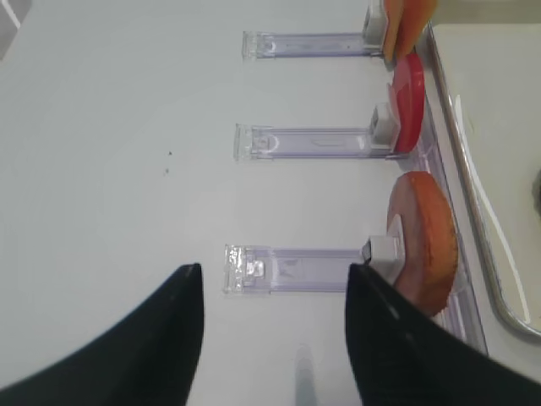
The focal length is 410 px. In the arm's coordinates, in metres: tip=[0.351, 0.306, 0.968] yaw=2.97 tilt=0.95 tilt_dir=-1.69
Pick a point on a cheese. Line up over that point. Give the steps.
Cheese: pixel (405, 20)
Where the gripper would land: (291, 380)
Gap right in the picture ≈ 0.119 m
Gap up in the picture ≈ 0.302 m
Picture right, in the arm's axes = (cos(yaw), sin(yaw)) = (cos(2.97), sin(2.97)) = (-0.985, 0.171)
Picture up, in the arm's axes = (-sin(yaw), cos(yaw)) = (-0.171, -0.985)
Move = gap right × picture right + gap up × picture up = 0.119 × (-0.985, 0.171) + 0.302 × (-0.171, -0.985) = (-0.169, -0.277) m
Goal = tip + move = (0.351, 0.306) + (-0.169, -0.277) = (0.182, 0.029) m
Length of the move = √((-0.169)² + (-0.277)²) = 0.324 m
Lined up before moving (within 0.02 m)? 0.324 ≥ 0.02, so no
